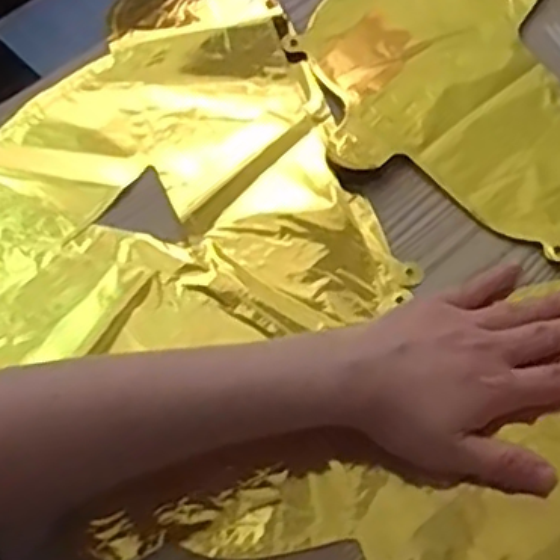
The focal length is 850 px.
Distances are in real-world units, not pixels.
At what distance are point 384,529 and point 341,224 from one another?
17.8 cm

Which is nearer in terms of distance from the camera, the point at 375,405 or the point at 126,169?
the point at 375,405

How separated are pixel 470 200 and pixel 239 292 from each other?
0.485ft

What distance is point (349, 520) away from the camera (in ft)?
1.38

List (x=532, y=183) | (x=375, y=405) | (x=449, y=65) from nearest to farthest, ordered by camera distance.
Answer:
(x=375, y=405), (x=532, y=183), (x=449, y=65)

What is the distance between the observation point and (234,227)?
0.51m

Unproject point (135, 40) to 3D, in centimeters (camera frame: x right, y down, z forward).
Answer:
(-10.1, -16.9, 59.9)

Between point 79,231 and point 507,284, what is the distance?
0.841ft

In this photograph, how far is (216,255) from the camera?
504 mm

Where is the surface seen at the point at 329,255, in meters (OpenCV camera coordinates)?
(0.029, -0.014, 0.492)

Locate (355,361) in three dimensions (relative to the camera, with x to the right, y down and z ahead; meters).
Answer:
(0.036, 0.039, 0.406)

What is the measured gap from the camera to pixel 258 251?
1.652ft

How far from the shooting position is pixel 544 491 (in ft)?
1.33

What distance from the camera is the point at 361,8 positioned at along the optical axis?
586mm

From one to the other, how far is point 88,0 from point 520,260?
39.4cm

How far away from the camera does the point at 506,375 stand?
417mm

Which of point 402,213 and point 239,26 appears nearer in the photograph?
point 402,213

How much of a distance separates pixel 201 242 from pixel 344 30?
7.41 inches

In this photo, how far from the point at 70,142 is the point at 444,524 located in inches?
13.11

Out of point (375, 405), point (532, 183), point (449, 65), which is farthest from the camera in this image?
point (449, 65)

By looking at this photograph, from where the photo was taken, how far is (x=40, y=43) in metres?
0.64

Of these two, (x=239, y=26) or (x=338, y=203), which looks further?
(x=239, y=26)

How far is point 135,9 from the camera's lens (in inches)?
24.42
